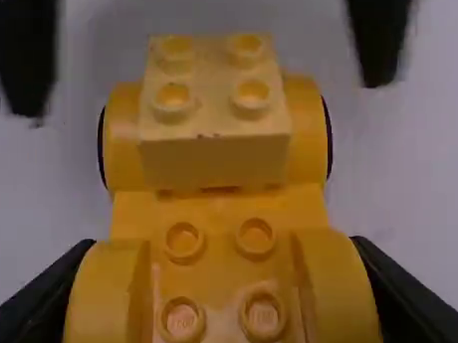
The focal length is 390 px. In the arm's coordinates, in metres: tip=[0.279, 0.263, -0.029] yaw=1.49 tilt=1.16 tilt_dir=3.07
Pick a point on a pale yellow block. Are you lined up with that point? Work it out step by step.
Pale yellow block: pixel (215, 158)
Spot straight below the gripper: (228, 260)
Gap right in the image ≈ -0.002 m
Gap up in the image ≈ 0.014 m
Image right, in the arm's axes = (cos(yaw), sin(yaw)) = (cos(1.49), sin(1.49)) = (0.081, 0.997)
Image up, in the arm's axes = (-sin(yaw), cos(yaw)) = (-0.997, 0.081)
Move = gap right × image right + gap up × image up = -0.002 × (0.081, 0.997) + 0.014 × (-0.997, 0.081) = (-0.014, -0.001) m
Target = tip + move = (0.279, 0.263) + (-0.014, -0.001) = (0.265, 0.262) m
Length of the move = √((-0.014)² + (-0.001)²) = 0.014 m
Lined up (within 0.02 m)? 0.014 < 0.02, so yes
